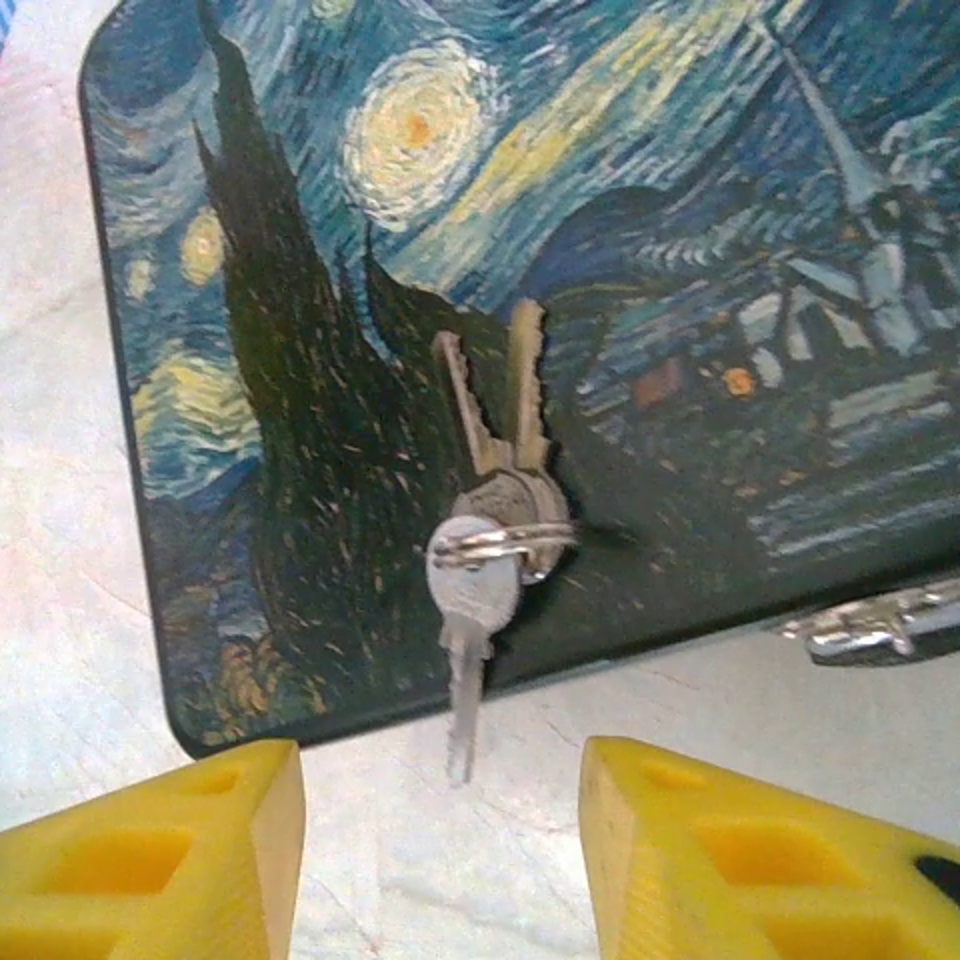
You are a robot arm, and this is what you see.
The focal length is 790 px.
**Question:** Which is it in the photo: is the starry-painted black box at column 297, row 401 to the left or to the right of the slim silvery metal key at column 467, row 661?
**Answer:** left

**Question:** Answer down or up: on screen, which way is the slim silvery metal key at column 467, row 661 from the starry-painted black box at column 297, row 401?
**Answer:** down

